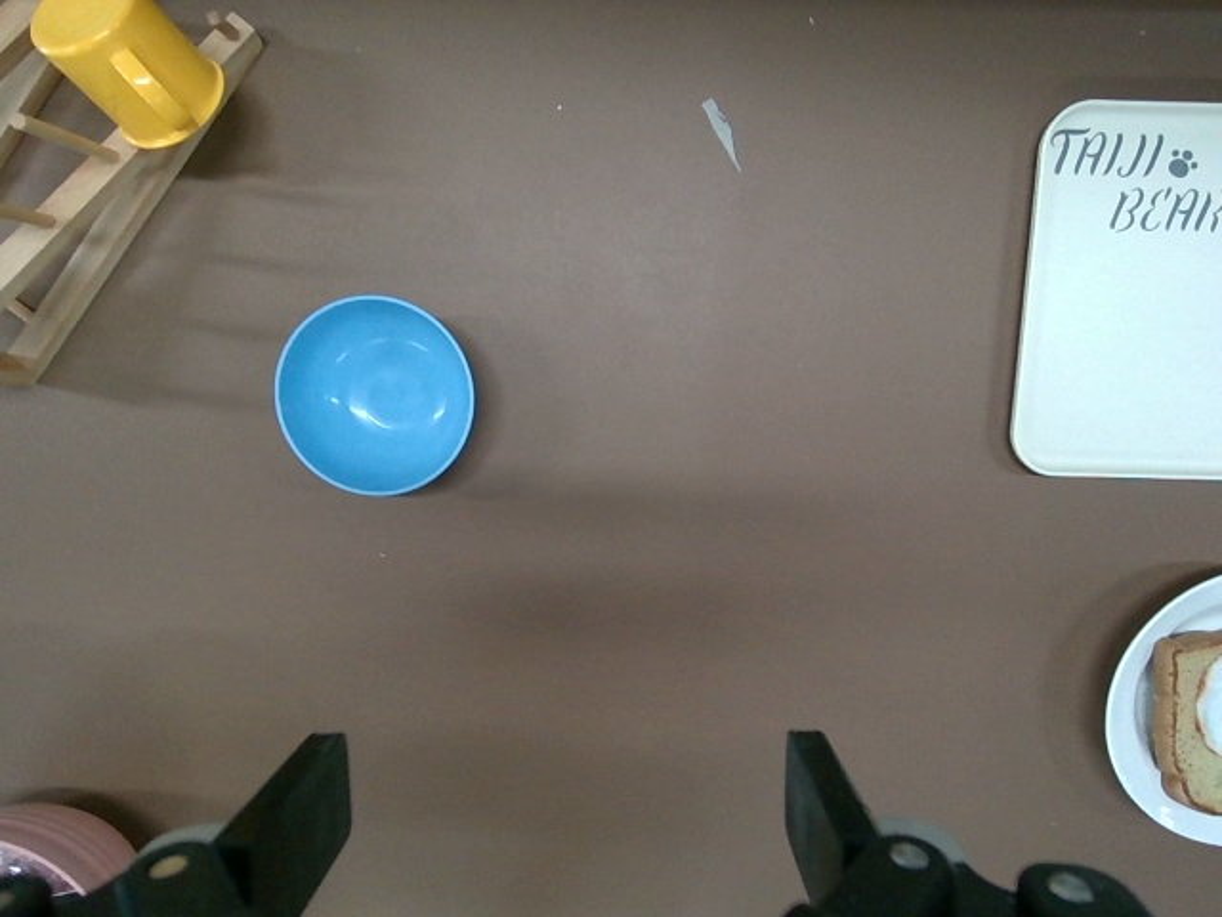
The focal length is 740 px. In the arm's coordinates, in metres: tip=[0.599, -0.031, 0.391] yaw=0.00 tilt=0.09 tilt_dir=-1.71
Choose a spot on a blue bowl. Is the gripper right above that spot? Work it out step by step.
Blue bowl: at (375, 390)
Where the gripper would land: (609, 458)
Error right in the picture ≈ -0.169 m
Error up in the picture ≈ 0.054 m
Picture right, in the arm's axes = (cos(yaw), sin(yaw)) = (cos(0.00), sin(0.00)) = (1.000, 0.000)
Picture up, in the arm's axes = (-sin(yaw), cos(yaw)) = (0.000, 1.000)
Move = error right × picture right + error up × picture up = -0.169 × (1.000, 0.000) + 0.054 × (0.000, 1.000) = (-0.169, 0.054) m
Target = tip + move = (0.599, -0.031) + (-0.169, 0.054) = (0.430, 0.023) m
Distance to move = √((-0.169)² + 0.054²) = 0.177 m
Lined up (within 0.02 m)? 0.177 ≥ 0.02, so no
